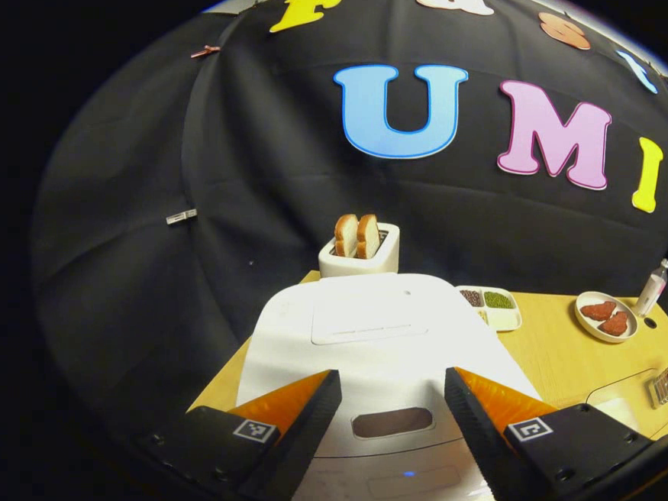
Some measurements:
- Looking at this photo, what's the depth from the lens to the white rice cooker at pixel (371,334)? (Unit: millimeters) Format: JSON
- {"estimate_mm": 236}
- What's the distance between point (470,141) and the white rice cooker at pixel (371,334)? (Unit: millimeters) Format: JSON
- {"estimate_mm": 504}
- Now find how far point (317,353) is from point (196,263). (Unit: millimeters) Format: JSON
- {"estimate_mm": 677}
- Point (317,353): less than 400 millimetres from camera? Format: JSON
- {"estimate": true}
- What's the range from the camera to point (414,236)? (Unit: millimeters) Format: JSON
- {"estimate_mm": 591}
